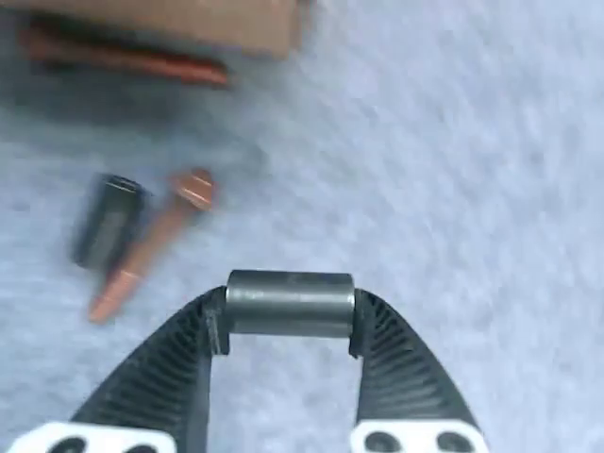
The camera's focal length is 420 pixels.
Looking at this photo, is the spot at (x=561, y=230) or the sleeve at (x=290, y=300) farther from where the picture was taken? spot at (x=561, y=230)
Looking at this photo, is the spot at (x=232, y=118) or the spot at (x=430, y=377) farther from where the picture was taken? spot at (x=232, y=118)
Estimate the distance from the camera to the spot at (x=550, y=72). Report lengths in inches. 6.4
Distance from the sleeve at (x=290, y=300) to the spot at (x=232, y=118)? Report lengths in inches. 3.4
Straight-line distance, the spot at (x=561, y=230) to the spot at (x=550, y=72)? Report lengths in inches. 2.4
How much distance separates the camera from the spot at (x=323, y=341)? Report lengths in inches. 7.1
